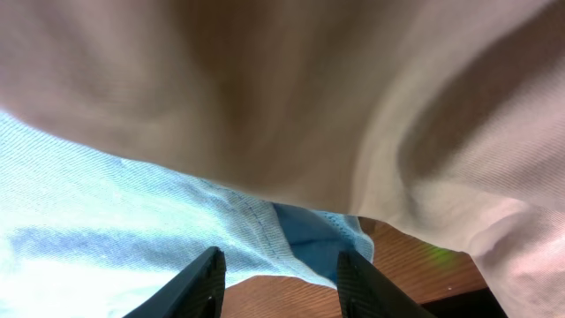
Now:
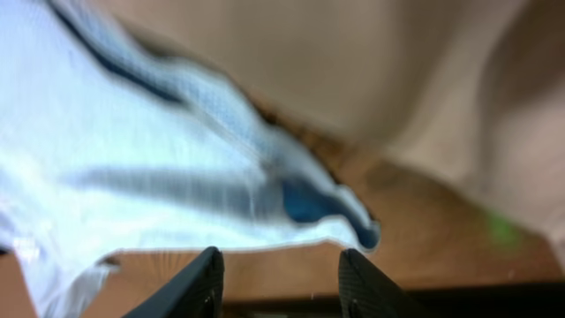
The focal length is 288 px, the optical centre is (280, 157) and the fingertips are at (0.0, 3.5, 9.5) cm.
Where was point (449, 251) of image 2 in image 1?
[400, 277]
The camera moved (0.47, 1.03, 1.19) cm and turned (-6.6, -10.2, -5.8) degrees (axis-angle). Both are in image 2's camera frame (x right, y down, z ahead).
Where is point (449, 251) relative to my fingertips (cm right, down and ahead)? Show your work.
In image 1: (400, 277)
Lens distortion: small
With the camera's turn undone = (400, 277) rotated by (6.6, 10.2, 5.8) degrees = (446, 263)
Disparity in y = 263 - 251 = 12 px
Pixels from centre = 263 - 157 = 106 px
Depth = (focal length · move down - pixels from centre · move ahead) / disparity = (288 · 1.03 - 106 · 1.19) / 12 = (296.64 - 126.14) / 12 = 170.5 / 12 = 14.2 cm
Right of the camera ≈ 8.5 cm
Down from the camera ≈ 4.7 cm
Offset = (right, down, depth) - fingertips = (8.5, 4.7, 14.2) - (0.0, 3.5, 9.5) = (8.5, 1.2, 4.7) cm
Between the fingers? no
